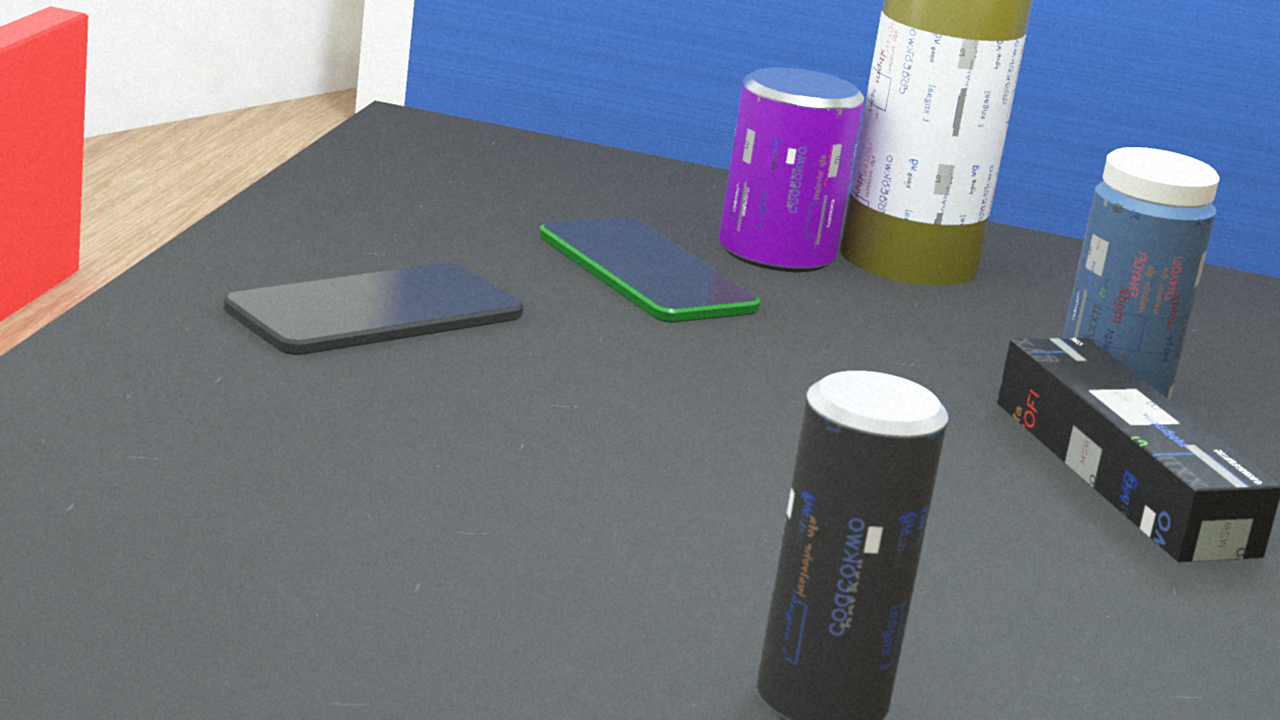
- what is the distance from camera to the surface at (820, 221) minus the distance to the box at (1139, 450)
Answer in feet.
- 0.9ft.
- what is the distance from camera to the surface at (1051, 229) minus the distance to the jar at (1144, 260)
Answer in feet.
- 1.4ft.
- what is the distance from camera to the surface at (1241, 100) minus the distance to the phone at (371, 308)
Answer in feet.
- 1.2ft.
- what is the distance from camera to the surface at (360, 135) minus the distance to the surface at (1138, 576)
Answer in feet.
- 1.5ft.
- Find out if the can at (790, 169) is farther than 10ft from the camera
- No.
